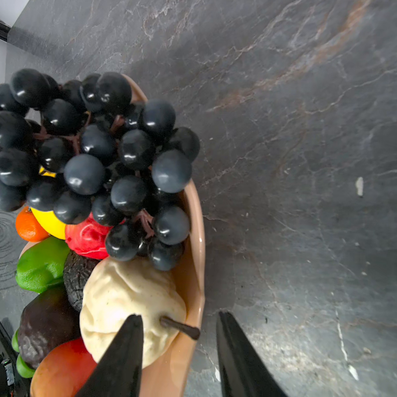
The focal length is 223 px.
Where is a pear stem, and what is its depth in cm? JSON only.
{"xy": [180, 328], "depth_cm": 10.8}
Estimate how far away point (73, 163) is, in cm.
10.5
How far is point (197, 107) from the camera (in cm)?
18.4
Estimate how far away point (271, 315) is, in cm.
14.0
